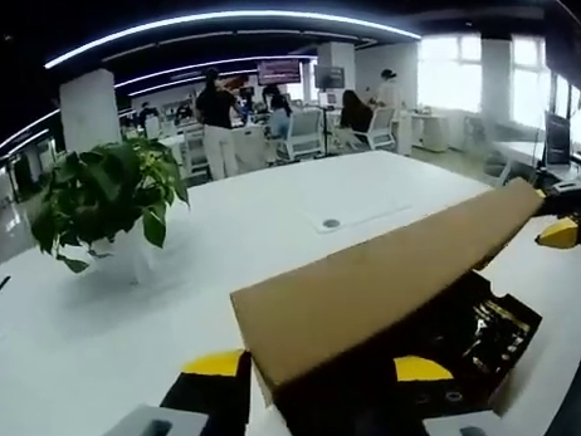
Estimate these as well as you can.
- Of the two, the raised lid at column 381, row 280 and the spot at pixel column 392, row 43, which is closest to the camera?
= raised lid at column 381, row 280
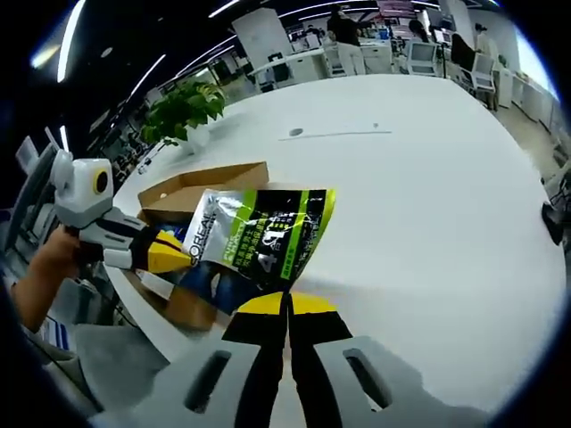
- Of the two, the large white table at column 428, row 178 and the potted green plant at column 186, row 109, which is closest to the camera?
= large white table
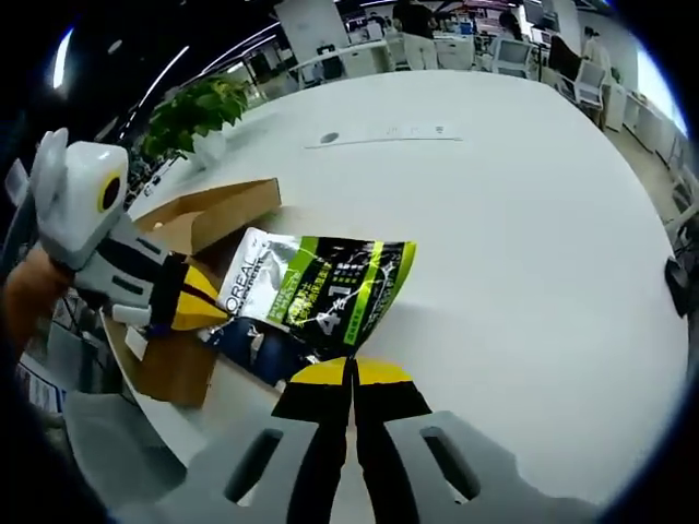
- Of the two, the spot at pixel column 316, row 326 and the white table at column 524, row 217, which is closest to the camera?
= spot at pixel column 316, row 326
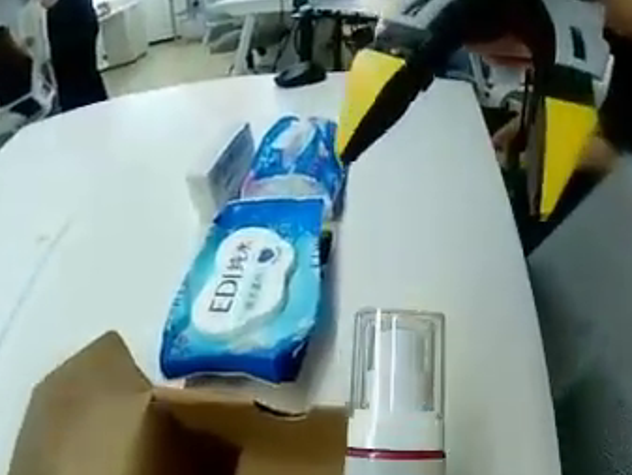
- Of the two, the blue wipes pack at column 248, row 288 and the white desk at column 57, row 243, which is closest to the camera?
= blue wipes pack
